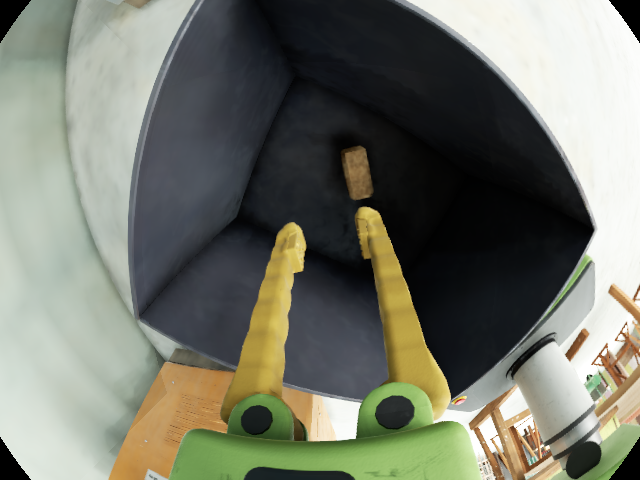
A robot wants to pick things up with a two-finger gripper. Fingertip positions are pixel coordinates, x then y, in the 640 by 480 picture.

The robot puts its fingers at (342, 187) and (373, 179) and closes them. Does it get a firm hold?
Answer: Yes

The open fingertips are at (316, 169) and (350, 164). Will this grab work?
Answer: No

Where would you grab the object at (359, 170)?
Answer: [[339, 175], [372, 168]]

